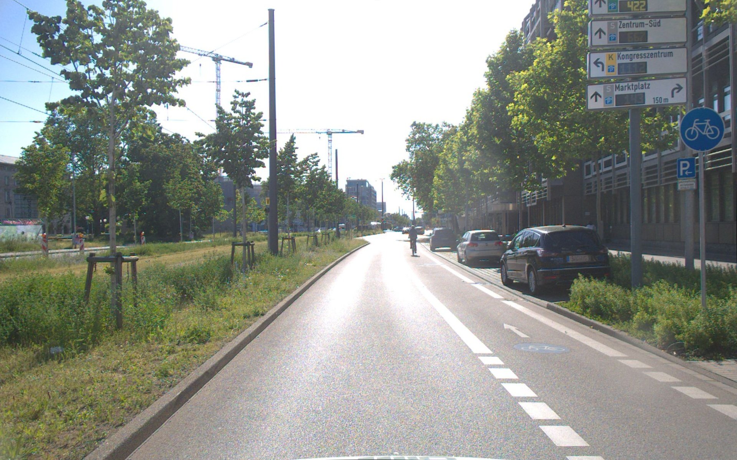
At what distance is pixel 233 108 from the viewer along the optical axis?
1902 cm

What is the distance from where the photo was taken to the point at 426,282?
18919 mm

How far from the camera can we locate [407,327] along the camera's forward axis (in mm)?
9989

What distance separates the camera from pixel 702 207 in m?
30.8

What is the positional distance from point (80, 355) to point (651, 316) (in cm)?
815

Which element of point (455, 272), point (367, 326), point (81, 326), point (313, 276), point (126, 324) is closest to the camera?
point (81, 326)

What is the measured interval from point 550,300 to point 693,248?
774 inches

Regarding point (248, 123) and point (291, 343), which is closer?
point (291, 343)

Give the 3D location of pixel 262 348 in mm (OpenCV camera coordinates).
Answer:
(-1456, 1518, 8053)

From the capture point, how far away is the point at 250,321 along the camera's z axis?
984 centimetres

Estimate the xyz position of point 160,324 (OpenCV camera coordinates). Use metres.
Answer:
(-2.99, 1.30, 8.63)

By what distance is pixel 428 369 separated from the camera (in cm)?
707

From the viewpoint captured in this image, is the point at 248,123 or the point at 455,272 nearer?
the point at 248,123

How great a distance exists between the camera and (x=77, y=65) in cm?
854

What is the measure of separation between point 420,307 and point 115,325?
613 centimetres

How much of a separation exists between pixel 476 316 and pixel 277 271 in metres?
7.98

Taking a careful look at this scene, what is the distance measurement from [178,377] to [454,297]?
9.69 meters

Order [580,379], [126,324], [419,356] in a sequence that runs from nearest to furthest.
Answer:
[580,379] < [419,356] < [126,324]

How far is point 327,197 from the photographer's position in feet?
135

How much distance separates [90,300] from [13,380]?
9.33 ft

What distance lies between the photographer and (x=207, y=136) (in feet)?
59.9

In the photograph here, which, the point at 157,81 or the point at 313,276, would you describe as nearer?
the point at 157,81

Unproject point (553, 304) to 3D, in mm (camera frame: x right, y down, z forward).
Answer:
(3776, 1569, 13089)
